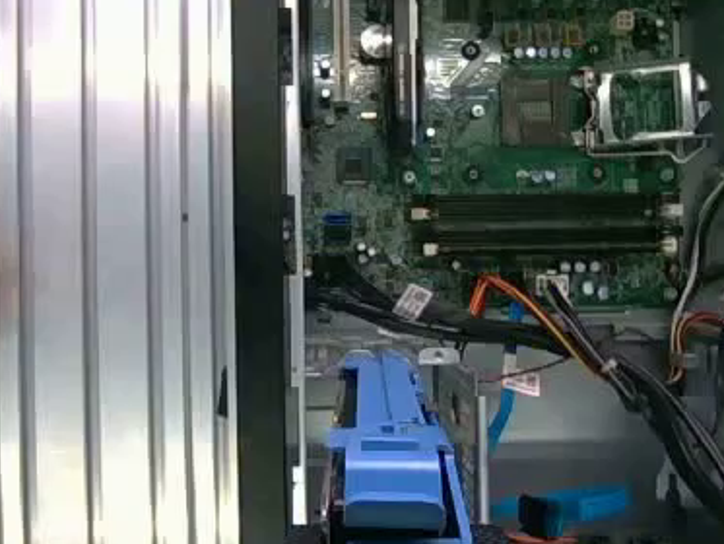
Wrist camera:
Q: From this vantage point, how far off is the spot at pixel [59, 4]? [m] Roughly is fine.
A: About 0.47 m.
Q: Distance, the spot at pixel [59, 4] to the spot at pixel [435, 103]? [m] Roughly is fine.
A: About 0.24 m.
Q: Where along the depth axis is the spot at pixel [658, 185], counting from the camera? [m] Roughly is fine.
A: About 0.47 m.
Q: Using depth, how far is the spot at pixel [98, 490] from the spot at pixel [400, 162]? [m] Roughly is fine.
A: About 0.27 m.
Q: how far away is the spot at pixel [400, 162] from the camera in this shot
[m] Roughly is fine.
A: About 0.46 m.
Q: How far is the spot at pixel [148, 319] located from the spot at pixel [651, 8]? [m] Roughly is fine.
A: About 0.36 m.
